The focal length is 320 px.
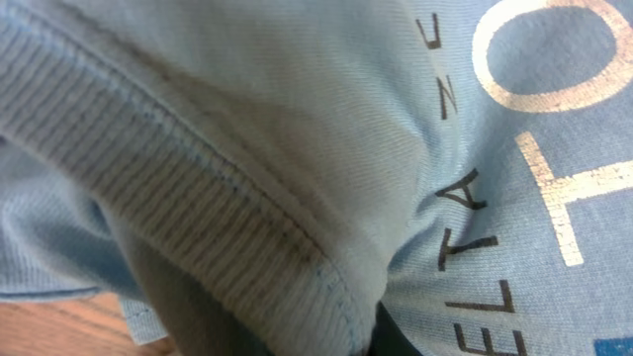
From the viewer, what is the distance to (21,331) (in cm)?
9.5

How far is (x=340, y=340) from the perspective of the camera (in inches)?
2.29

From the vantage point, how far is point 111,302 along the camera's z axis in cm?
9.8

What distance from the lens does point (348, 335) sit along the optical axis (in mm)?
59

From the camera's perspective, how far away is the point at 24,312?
3.71 inches
